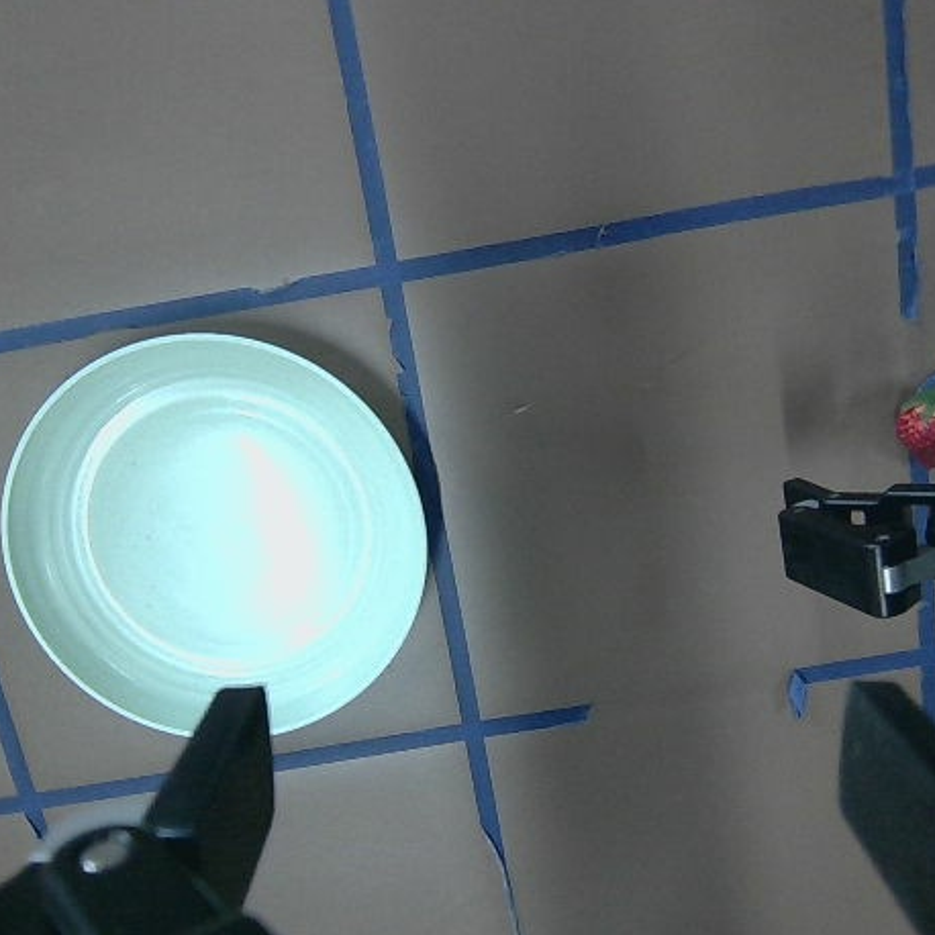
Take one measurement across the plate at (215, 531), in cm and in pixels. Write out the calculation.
True size ≈ 19.8 cm
Edge pixels: (1, 534), (427, 534)
Size in the image = 427 − 1 = 426 px
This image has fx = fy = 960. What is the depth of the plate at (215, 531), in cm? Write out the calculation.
Distance = focal length × true size / size in the image = 960 × 19.8 / 426 = 44.6 cm
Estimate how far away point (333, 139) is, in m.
0.423
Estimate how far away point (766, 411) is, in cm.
45.9
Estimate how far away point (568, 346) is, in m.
0.449
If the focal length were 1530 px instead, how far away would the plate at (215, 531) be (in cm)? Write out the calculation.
Distance = focal length × true size / size in the image = 1530 × 19.8 / 426 = 71.1 cm
